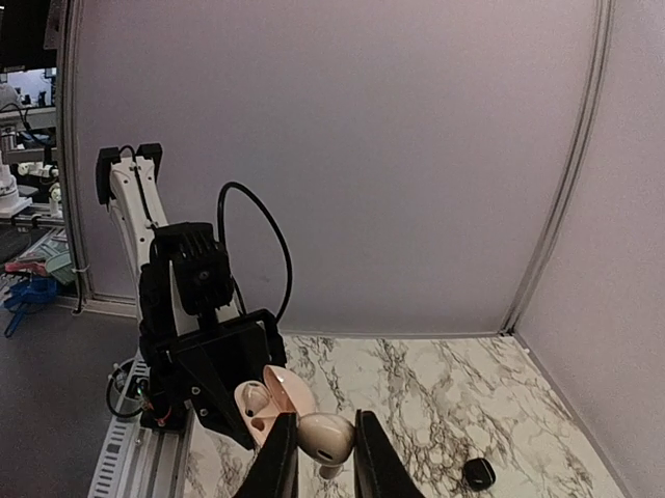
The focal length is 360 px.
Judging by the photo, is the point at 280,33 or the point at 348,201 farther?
the point at 348,201

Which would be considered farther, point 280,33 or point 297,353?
point 297,353

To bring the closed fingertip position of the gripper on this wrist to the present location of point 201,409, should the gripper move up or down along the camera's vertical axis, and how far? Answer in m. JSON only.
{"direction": "down", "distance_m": 0.066}

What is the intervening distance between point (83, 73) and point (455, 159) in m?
0.709

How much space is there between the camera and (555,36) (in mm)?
545

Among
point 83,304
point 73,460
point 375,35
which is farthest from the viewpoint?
point 83,304

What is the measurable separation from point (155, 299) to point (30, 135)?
24.59 inches

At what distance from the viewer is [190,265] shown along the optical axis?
20.8 centimetres

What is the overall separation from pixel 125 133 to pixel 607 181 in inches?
37.02

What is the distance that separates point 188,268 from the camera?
209 mm

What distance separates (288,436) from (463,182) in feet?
2.221

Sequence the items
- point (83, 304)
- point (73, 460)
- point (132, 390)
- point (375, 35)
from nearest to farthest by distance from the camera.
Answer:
point (73, 460)
point (132, 390)
point (375, 35)
point (83, 304)

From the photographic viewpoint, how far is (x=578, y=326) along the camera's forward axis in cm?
62.1

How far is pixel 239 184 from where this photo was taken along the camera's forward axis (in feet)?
2.019

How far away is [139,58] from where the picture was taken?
0.492 m

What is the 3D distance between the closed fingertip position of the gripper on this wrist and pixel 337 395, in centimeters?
51.3

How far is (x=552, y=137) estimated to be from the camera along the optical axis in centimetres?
64.6

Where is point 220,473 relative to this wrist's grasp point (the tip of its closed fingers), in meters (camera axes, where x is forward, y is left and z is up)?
(0.304, 0.138, -0.250)

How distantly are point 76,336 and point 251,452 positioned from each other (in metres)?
0.404

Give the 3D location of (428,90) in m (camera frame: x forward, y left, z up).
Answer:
(0.581, -0.187, 0.278)

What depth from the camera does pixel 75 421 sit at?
0.403 metres

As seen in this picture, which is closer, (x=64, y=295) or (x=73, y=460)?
(x=73, y=460)

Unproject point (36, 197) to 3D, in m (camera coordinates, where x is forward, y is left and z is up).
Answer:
(1.034, 1.072, 0.183)

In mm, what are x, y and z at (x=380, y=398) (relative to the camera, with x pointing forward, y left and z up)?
(570, -97, -260)

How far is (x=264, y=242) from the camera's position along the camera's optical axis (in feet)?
2.216

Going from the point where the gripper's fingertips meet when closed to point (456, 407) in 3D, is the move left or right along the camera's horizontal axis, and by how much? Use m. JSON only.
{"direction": "right", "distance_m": 0.236}

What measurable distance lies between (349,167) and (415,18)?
0.298 m
